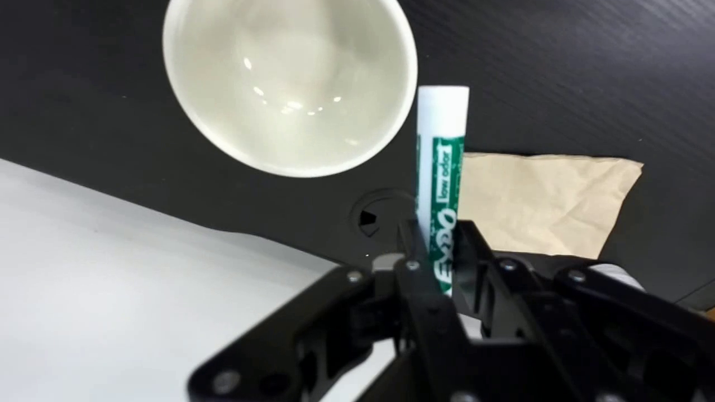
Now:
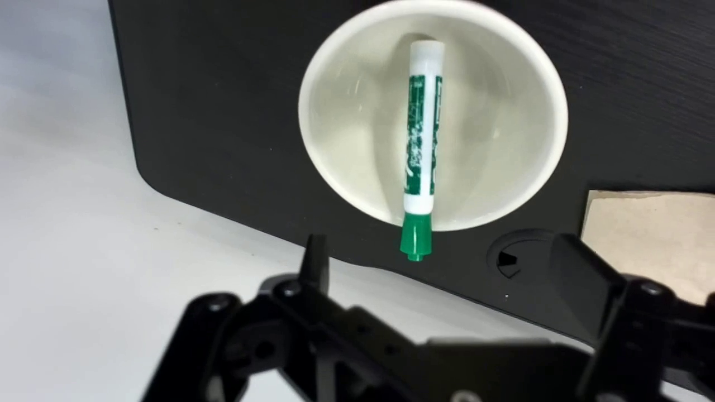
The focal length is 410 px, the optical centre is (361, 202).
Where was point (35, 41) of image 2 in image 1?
out of view
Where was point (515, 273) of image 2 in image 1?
[375, 232]
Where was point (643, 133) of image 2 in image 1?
[473, 101]
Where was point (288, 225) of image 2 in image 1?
[143, 189]
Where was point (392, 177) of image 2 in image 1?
[262, 126]
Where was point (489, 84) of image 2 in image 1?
[353, 43]
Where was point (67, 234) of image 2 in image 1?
out of view
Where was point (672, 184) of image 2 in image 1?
[493, 147]
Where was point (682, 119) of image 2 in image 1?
[500, 91]
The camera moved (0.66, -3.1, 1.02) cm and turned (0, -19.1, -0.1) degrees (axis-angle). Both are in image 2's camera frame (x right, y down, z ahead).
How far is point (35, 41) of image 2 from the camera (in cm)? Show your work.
In image 1: out of view, so can't triangulate
Depth ≈ 38.9 cm
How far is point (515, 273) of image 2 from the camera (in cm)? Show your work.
In image 1: (375, 232)
Lens distortion: small
Without the rotation = (375, 232) rotated by (0, 19.1, 0.1) degrees = (519, 234)
Shift in y = 234 − 273 = -39 px
Pixels from centre = 234 − 202 = 32 px
Depth = (focal length × move down − pixels from centre × move ahead) / shift = (410 × (-3.1) − 32 × 1.02) / (-39) = (-1271 − 32.64) / (-39) = -1303.64 / (-39) = 33.4 cm
